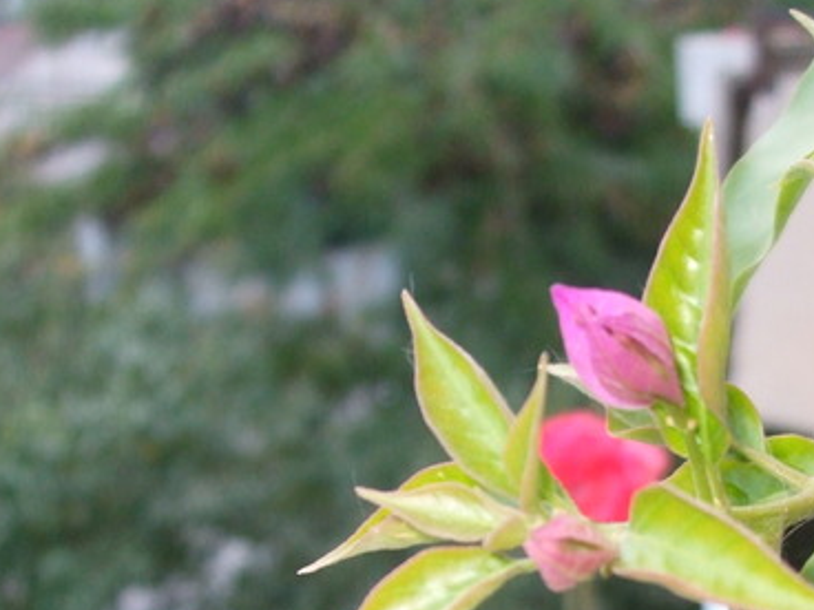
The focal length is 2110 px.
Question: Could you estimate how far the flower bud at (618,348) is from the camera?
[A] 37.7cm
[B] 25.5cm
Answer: A

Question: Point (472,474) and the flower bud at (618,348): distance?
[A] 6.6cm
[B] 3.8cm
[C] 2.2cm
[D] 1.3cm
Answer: B

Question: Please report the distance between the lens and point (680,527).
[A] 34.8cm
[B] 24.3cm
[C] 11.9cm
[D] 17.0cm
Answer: A

